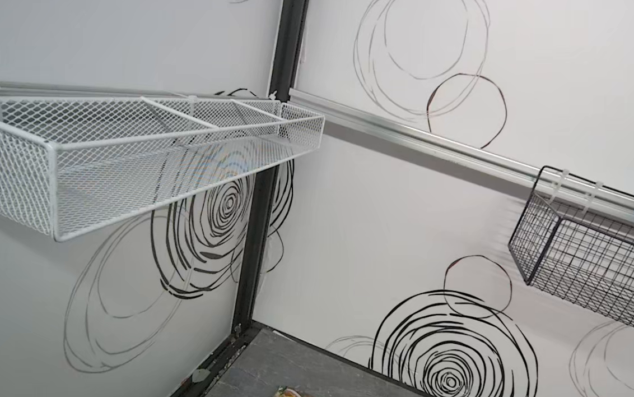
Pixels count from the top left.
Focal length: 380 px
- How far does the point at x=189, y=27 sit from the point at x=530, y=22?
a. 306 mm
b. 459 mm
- b
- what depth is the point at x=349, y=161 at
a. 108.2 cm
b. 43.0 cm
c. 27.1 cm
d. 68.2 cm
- d
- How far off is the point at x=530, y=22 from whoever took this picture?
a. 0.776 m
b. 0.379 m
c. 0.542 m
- c
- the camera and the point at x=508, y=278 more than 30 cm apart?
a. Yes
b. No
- a
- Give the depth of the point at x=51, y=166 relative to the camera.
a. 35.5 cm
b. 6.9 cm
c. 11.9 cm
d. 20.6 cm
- d
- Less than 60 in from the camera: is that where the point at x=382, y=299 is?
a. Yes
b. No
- a
